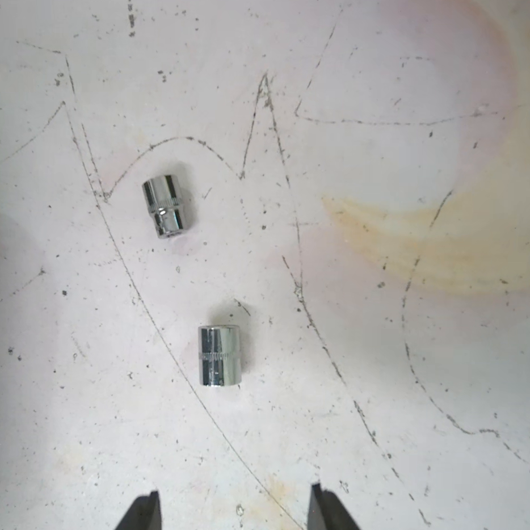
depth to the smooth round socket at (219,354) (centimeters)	17.5
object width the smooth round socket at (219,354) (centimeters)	1.9
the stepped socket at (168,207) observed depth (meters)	0.180
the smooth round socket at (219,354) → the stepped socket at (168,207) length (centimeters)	6.9
